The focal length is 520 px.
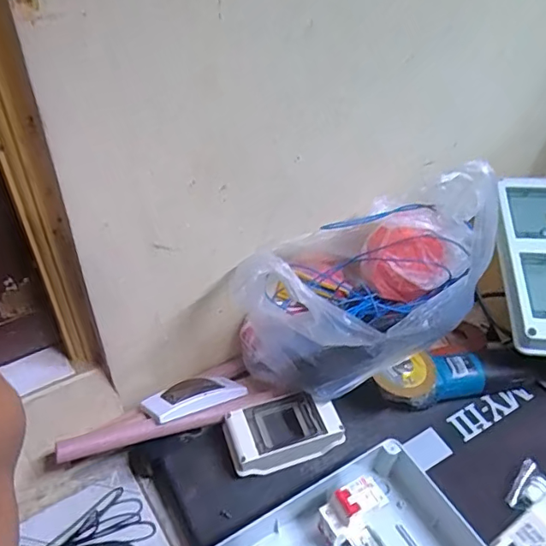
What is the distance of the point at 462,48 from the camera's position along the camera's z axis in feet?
2.240

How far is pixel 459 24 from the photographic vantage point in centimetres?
64.7

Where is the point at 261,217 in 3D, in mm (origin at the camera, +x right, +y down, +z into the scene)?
(-15, -73, 685)

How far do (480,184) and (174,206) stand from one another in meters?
0.391

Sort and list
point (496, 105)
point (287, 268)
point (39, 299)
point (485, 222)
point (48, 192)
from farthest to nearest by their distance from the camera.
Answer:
point (496, 105), point (485, 222), point (39, 299), point (287, 268), point (48, 192)

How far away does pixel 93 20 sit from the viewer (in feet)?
1.338

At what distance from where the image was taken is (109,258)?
1.879 feet

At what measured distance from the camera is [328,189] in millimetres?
724

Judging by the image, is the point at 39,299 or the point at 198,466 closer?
the point at 39,299

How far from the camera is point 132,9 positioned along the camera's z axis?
1.374 ft

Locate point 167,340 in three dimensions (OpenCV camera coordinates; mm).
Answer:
(-143, 91, 699)

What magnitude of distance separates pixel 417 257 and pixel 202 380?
34.8 cm

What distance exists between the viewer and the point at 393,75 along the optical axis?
2.067ft

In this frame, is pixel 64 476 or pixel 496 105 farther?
pixel 496 105

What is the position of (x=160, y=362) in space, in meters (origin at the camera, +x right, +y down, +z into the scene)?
(-0.158, 0.126, 0.722)

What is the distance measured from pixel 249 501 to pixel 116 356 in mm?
257

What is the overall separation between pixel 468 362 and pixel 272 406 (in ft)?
0.961

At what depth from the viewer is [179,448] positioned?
0.710 m

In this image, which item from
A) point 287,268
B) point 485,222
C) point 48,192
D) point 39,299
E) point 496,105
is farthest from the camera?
point 496,105

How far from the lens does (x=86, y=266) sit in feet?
1.887

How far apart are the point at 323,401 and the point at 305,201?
27.6cm

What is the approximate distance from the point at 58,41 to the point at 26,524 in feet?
2.028

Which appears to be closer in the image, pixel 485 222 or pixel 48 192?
pixel 48 192
